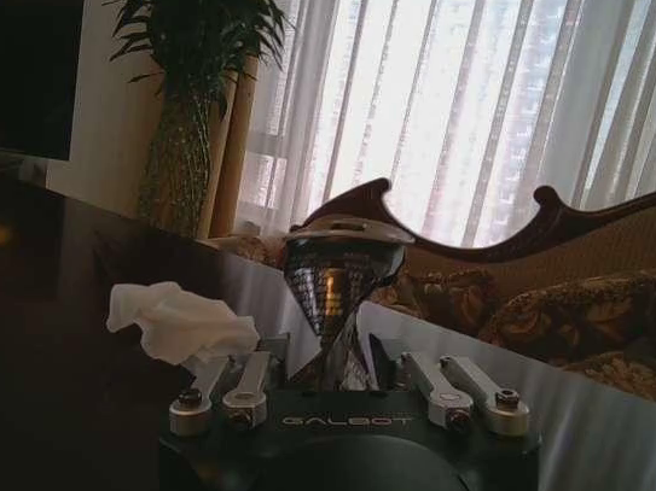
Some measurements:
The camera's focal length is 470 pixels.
For the spot at column 515, row 124 versus the spot at column 134, row 158, closer to the camera is the spot at column 515, row 124.
Between the spot at column 594, row 293 and the spot at column 452, row 140, the nearer to the camera turns out to be the spot at column 594, row 293.
The spot at column 649, row 40 sits 1.80 m from the camera.
